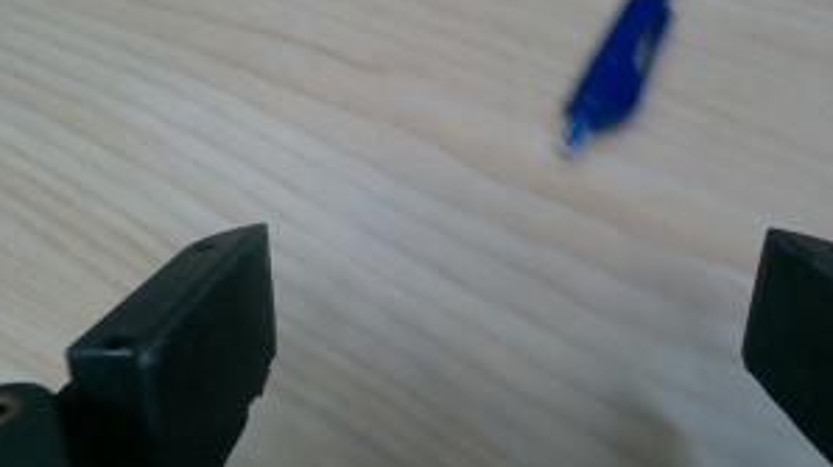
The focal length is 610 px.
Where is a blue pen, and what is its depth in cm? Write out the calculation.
Pixel: (607, 90)
Edge pixels: (622, 14), (661, 36)
Size in pixels = sqrt((661 - 622)^2 + (36 - 14)^2) = 45 px
Real size: about 1.2 cm
Distance = focal length * real size / size in pixels = 610 * 1.2 / 45 = 16.3 cm
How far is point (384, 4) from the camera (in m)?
0.177
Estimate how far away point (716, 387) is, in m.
0.119
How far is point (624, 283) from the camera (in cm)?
13.1
